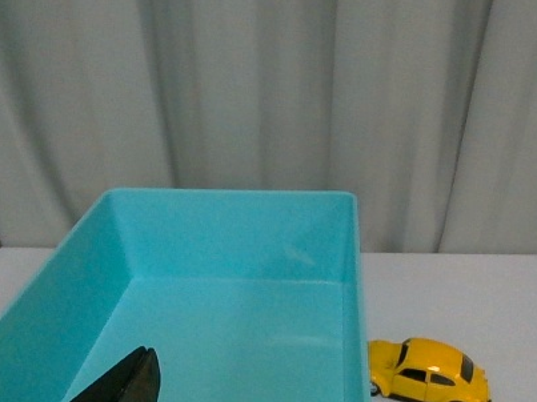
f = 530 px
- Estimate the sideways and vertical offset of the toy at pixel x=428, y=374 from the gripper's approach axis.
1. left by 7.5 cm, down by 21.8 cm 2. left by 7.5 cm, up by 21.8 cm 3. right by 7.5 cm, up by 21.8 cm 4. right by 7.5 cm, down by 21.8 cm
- 4. right by 7.5 cm, down by 21.8 cm
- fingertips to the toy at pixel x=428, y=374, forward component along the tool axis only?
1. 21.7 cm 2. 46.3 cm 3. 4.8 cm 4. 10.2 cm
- 1. 21.7 cm
